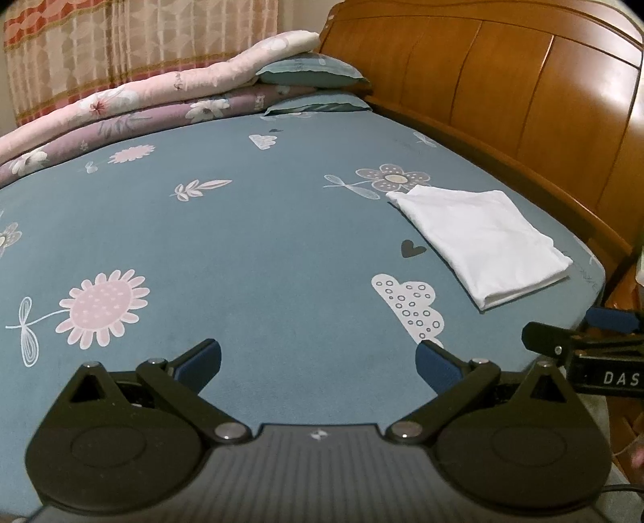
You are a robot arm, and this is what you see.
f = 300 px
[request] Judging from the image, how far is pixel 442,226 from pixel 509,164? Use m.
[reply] Roughly 0.394 m in a straight line.
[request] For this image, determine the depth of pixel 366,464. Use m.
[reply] 0.050 m, roughly.
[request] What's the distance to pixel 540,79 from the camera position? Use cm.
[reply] About 45.9 cm.
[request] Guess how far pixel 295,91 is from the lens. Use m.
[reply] Pixel 295,91 sits about 1.002 m away.
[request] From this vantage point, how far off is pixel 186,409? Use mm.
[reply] The depth is 67 mm.
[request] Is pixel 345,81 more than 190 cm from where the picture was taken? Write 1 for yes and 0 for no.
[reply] 0
